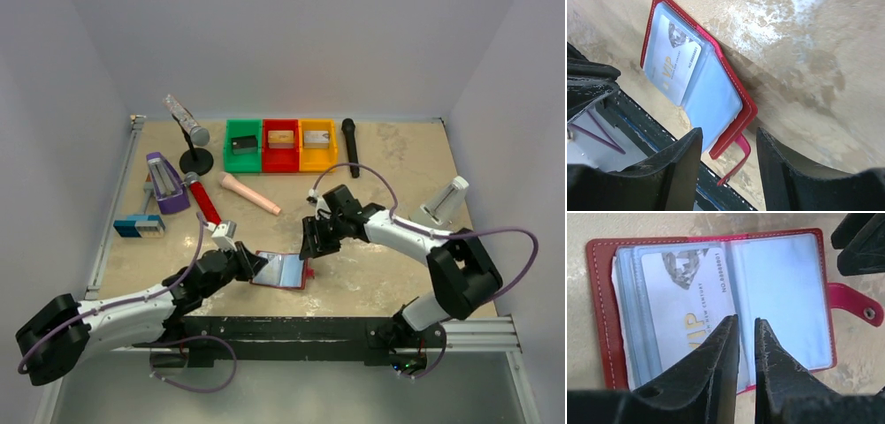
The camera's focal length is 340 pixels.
Check: the pale credit card @ [684, 289] lies to the left of the end effector?
Options: No | Yes
Yes
What's the along-axis gap between the gripper tips and the pale credit card @ [684, 289]?
Options: 39 mm | 63 mm
39 mm
